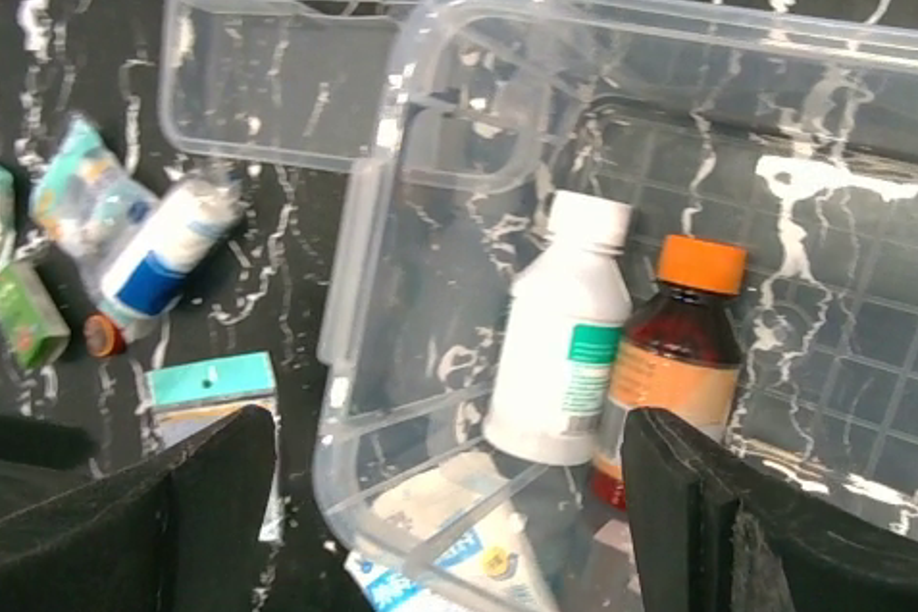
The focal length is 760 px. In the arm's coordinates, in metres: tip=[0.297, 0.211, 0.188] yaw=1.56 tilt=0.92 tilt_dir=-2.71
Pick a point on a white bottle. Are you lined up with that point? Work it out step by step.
White bottle: at (570, 312)
Where the gripper would land if it went straight down: (637, 357)
Offset right in the image ≈ -0.024 m
Offset up in the image ≈ 0.015 m
Image right, in the arm's axes = (cos(yaw), sin(yaw)) = (cos(1.56), sin(1.56)) = (0.011, 1.000)
Image up, in the arm's axes = (-sin(yaw), cos(yaw)) = (-1.000, 0.011)
Move = offset right × image right + offset up × image up = -0.024 × (0.011, 1.000) + 0.015 × (-1.000, 0.011) = (-0.015, -0.024) m
New position = tip + move = (0.297, 0.211) + (-0.015, -0.024) = (0.282, 0.187) m
Length of the move = √((-0.015)² + (-0.024)²) = 0.028 m
Lined up (within 0.02 m)? 0.028 ≥ 0.02, so no
